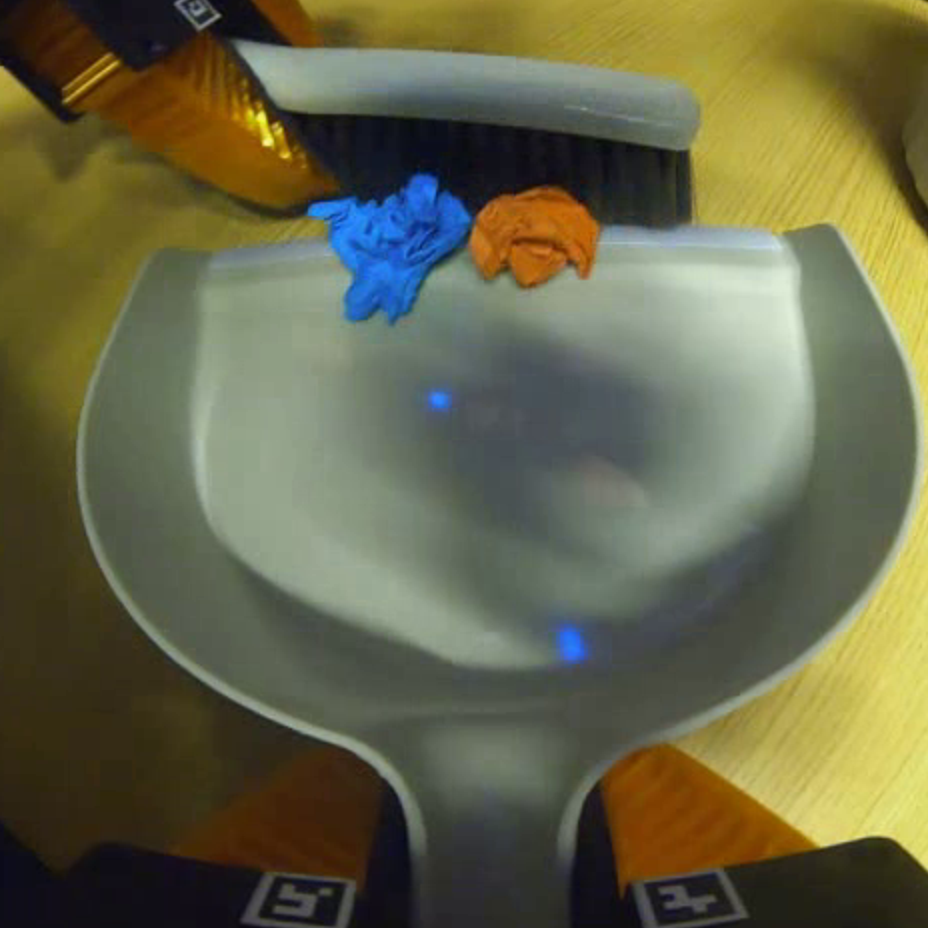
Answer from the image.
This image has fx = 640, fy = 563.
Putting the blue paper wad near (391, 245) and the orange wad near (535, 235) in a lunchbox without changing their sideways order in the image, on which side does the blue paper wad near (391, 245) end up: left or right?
left
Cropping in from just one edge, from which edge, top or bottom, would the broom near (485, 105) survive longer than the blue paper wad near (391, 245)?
bottom
